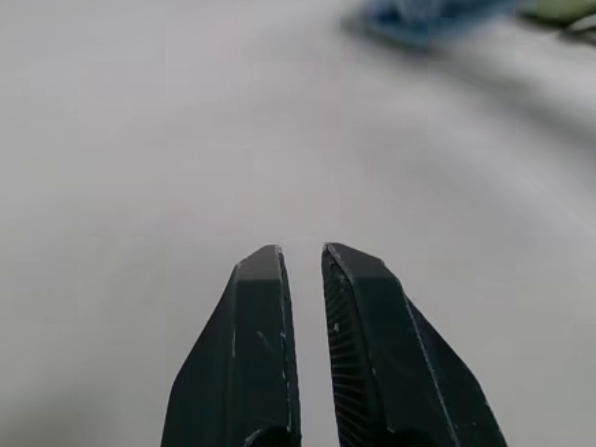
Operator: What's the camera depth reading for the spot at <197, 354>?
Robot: About 2.7 in.
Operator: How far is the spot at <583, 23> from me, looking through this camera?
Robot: About 19.0 in.
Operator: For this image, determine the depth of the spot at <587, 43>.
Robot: About 19.3 in.
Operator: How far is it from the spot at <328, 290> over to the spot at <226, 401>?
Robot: About 1.3 in.
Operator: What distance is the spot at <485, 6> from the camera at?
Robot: About 14.1 in.
